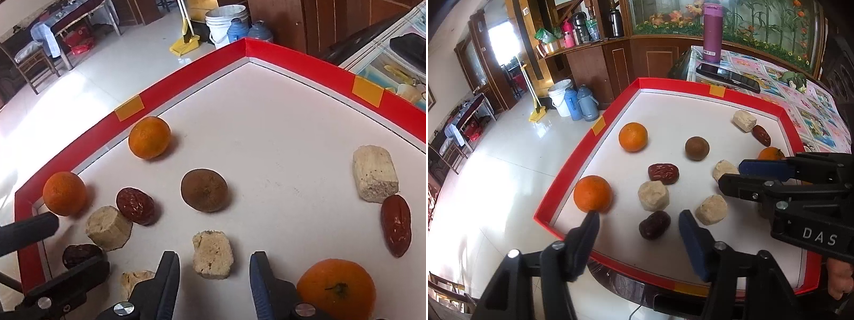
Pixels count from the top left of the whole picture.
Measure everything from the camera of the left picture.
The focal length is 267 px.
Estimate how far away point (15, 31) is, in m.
3.004
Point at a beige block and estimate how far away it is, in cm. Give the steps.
Pixel: (212, 254)
Opposite edges: (213, 230), (213, 279)
Apparent span = 279 − 230 = 49 px
True span ≈ 2.4 cm
Distance from the camera = focal length × true span / apparent span = 267 × 2.4 / 49 = 13.1 cm
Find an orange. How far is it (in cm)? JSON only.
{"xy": [336, 289], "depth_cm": 8.6}
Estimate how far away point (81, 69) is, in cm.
264.5
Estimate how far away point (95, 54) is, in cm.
283.4
